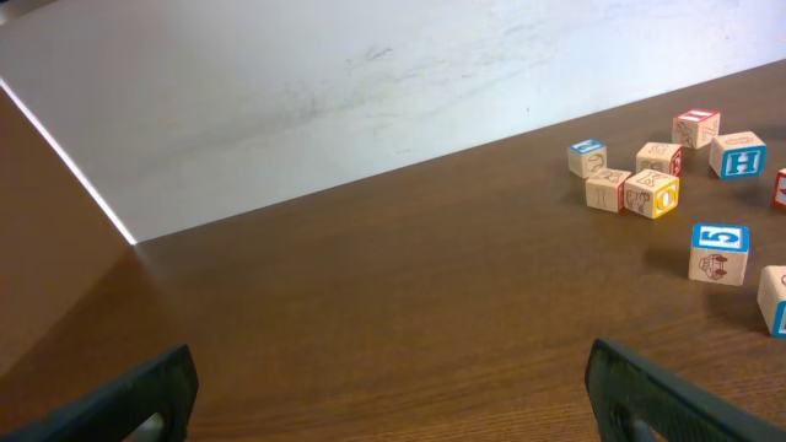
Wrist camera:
- distance, fingertips to the small wooden block at [721, 240]: 12 in
